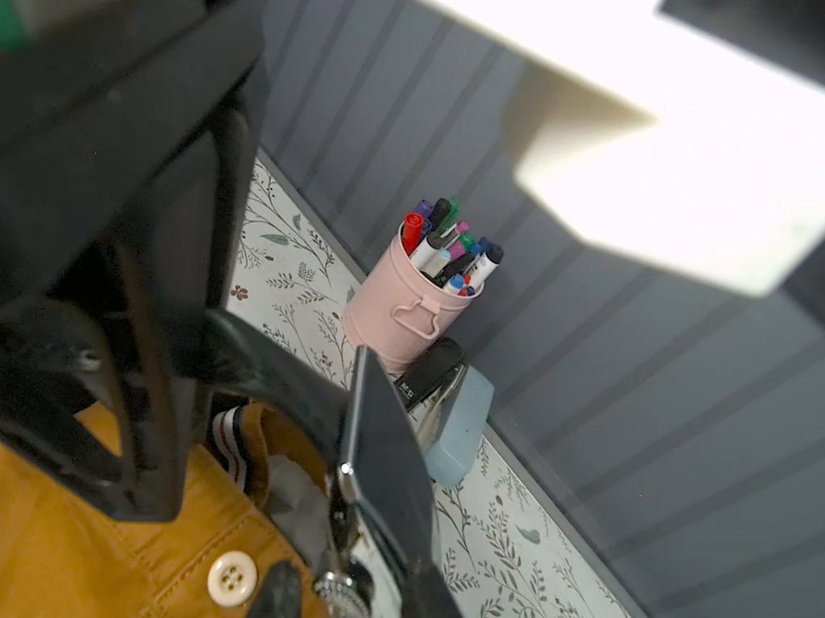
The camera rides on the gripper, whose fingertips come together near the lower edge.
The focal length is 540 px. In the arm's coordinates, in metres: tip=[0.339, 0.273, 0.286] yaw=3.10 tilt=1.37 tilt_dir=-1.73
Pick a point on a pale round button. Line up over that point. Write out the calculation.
Pale round button: at (232, 575)
Where the gripper would land: (360, 590)
Offset right in the image ≈ 0.003 m
Offset up in the image ≈ 0.034 m
Image right, in the arm's axes = (cos(yaw), sin(yaw)) = (cos(3.10), sin(3.10)) = (-0.999, 0.042)
Image up, in the arm's axes = (-sin(yaw), cos(yaw)) = (-0.042, -0.999)
Move = offset right · image right + offset up · image up = 0.003 · (-0.999, 0.042) + 0.034 · (-0.042, -0.999) = (-0.004, -0.034) m
Target = tip + move = (0.339, 0.273) + (-0.004, -0.034) = (0.335, 0.239) m
Distance to move = √((-0.004)² + (-0.034)²) = 0.034 m
Lined up to begin with (within 0.02 m)? 0.034 ≥ 0.02, so no
